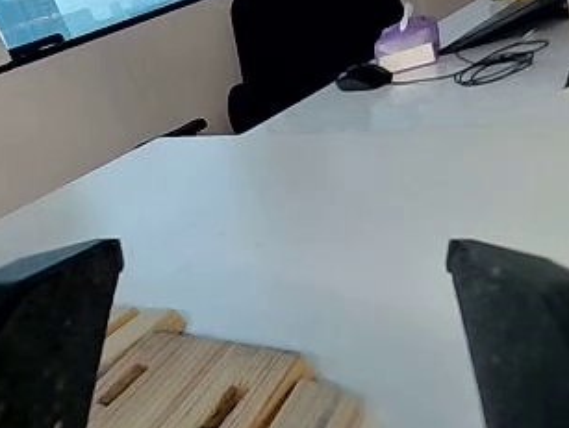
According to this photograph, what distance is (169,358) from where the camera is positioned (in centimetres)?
36.4

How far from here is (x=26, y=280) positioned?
3.01 inches

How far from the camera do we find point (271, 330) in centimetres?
38.6

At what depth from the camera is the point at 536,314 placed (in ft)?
0.235

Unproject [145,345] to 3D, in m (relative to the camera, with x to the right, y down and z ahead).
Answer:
(-0.096, 0.091, 0.391)

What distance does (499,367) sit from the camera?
83mm

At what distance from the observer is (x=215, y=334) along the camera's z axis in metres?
0.405

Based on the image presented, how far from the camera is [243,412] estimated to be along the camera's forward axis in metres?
0.296

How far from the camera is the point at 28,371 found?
0.239 feet

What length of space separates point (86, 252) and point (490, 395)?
0.222 ft

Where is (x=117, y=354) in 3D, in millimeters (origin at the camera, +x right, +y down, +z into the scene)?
(-116, 98, 393)

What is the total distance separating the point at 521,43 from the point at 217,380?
758 millimetres

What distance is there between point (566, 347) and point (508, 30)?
96.1cm

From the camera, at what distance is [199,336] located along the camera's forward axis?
413mm

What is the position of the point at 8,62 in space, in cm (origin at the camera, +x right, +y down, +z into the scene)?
(-67.6, -37.2, 140.9)
